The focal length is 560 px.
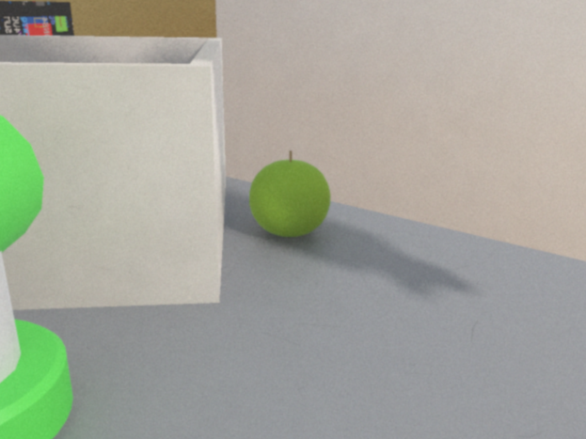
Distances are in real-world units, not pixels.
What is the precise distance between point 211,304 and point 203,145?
0.119 m

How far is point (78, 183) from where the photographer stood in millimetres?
371

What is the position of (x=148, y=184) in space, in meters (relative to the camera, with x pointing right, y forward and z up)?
(-0.098, 0.376, 0.023)

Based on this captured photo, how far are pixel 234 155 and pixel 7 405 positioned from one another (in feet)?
3.065

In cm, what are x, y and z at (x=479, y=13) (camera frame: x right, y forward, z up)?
(27.1, 80.7, 29.9)

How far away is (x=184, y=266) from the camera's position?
0.400m

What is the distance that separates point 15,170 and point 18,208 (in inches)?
0.70

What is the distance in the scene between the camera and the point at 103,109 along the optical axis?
35.6 cm

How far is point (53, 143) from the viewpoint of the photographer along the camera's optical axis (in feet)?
1.182

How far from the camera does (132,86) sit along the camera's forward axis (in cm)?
35.2

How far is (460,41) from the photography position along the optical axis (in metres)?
0.834

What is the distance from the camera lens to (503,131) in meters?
0.835

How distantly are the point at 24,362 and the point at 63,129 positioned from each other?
0.492 ft

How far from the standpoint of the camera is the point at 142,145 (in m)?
0.366

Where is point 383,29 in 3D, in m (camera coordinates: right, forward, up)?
(0.146, 0.898, 0.307)

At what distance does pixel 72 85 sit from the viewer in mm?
348
